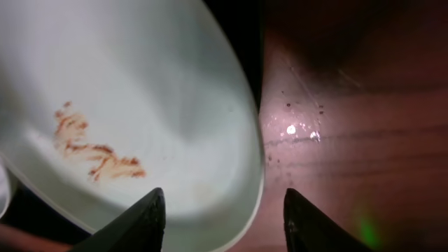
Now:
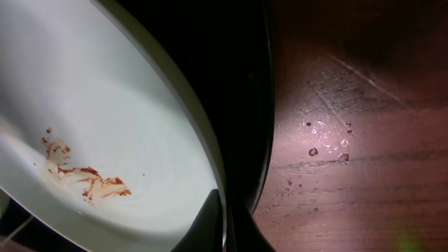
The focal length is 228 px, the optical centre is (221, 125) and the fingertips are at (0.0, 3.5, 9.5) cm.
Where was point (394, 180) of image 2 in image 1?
[354, 156]
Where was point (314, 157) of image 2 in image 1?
[291, 135]
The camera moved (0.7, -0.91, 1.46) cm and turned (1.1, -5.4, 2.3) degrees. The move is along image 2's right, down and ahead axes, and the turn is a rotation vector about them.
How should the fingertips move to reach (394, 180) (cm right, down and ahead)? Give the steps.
Same point in image 1: (354, 156)
Lens distortion: small
Without the rotation = (354, 156) rotated by (-1.1, 5.4, -2.3) degrees = (386, 156)
Shift in y = 156 - 180 = -24 px
Pixels from centre = 156 - 125 = 31 px
Depth = (focal length × move down - pixels from centre × move ahead) / shift = (228 × (-0.91) - 31 × 1.46) / (-24) = (-207.48 - 45.26) / (-24) = -252.74 / (-24) = 10.5 cm
Right of the camera = (x - centre x) × depth / focal length = (394 - 221) × 10.5 / 228 = 8.0 cm
Down from the camera = (y - centre y) × depth / focal length = (180 - 125) × 10.5 / 228 = 2.5 cm
Offset = (right, down, depth) - fingertips = (8.0, 2.5, 10.5) - (0.0, 3.5, 9.5) = (8.0, -1.0, 1.0) cm
Would closing now pinch that exact spot? no
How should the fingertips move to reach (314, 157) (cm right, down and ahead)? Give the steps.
Same point in image 1: (291, 135)
Lens distortion: small
Without the rotation = (291, 135) rotated by (-1.1, 5.4, -2.3) degrees = (316, 136)
Shift in y = 136 - 157 = -21 px
Pixels from centre = 136 - 125 = 11 px
Depth = (focal length × move down - pixels from centre × move ahead) / shift = (228 × (-0.91) - 11 × 1.46) / (-21) = (-207.48 - 16.06) / (-21) = -223.54 / (-21) = 10.6 cm
Right of the camera = (x - centre x) × depth / focal length = (314 - 221) × 10.6 / 228 = 4.3 cm
Down from the camera = (y - centre y) × depth / focal length = (157 - 125) × 10.6 / 228 = 1.5 cm
Offset = (right, down, depth) - fingertips = (4.3, 1.5, 10.6) - (0.0, 3.5, 9.5) = (4.3, -2.0, 1.1) cm
Would closing now pinch that exact spot? no
